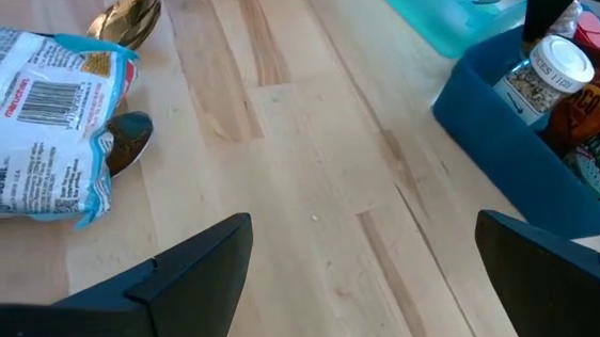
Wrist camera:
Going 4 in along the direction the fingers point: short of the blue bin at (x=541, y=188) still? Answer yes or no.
yes
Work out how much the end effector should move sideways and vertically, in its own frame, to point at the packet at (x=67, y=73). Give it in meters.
0.166 m left, 0.040 m up
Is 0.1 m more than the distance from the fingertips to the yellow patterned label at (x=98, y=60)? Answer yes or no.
no
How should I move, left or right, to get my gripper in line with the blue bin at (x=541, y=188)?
right
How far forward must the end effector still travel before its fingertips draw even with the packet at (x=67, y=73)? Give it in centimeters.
~10.7 cm
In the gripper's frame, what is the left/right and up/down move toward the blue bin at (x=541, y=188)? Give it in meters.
0.154 m right, 0.057 m down
